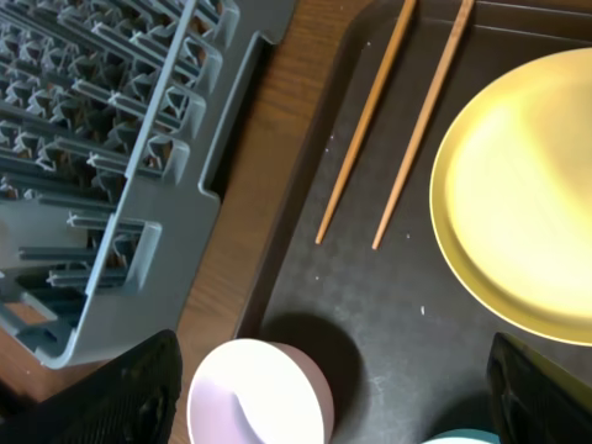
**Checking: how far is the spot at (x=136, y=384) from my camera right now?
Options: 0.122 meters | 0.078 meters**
0.078 meters

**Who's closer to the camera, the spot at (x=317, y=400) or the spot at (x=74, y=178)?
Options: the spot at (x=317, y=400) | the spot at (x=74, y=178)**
the spot at (x=317, y=400)

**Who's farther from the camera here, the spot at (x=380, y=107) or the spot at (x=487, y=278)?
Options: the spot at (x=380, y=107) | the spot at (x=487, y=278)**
the spot at (x=380, y=107)

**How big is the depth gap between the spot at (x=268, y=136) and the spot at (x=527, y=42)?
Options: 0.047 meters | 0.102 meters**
0.102 meters

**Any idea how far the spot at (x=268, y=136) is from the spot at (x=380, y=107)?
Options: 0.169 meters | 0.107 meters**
0.107 meters

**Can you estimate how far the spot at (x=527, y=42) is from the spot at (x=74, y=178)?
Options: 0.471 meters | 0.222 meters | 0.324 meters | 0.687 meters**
0.471 meters

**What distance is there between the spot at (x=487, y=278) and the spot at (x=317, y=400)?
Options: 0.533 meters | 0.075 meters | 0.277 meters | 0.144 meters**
0.144 meters

